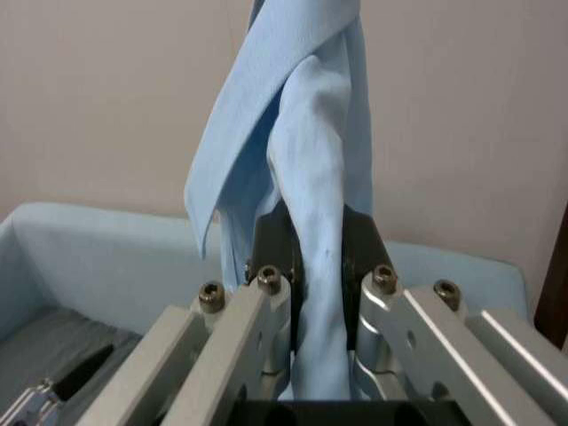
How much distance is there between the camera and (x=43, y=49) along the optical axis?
35.51 inches

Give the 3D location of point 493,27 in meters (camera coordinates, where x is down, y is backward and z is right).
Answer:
(-0.248, -0.502, 0.378)

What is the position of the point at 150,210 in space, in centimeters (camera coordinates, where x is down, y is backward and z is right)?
(-1.0, -97.5, -44.2)

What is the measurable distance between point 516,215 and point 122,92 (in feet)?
3.384

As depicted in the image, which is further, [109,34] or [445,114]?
[109,34]

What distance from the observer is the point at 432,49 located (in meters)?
0.544

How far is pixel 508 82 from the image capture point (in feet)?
1.704

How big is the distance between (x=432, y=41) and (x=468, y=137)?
0.160 metres

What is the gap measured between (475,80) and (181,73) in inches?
26.55

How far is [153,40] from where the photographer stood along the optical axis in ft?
2.488

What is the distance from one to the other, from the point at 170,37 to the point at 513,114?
77.6 cm

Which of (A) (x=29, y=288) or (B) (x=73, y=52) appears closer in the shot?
(B) (x=73, y=52)

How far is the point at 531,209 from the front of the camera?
57.0 centimetres

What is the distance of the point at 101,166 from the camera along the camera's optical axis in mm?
988

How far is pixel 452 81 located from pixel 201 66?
1.869 ft

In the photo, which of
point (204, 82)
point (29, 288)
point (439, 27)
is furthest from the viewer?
point (29, 288)

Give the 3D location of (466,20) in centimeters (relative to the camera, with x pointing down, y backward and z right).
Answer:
(-26.2, -51.2, 33.6)

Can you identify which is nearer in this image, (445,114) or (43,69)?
(445,114)

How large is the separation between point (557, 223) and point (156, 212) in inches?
41.37

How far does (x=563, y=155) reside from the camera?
1.728 ft

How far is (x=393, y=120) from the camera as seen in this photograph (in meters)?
0.609

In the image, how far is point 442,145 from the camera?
59.0 centimetres

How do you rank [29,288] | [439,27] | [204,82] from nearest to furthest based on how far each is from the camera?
1. [439,27]
2. [204,82]
3. [29,288]
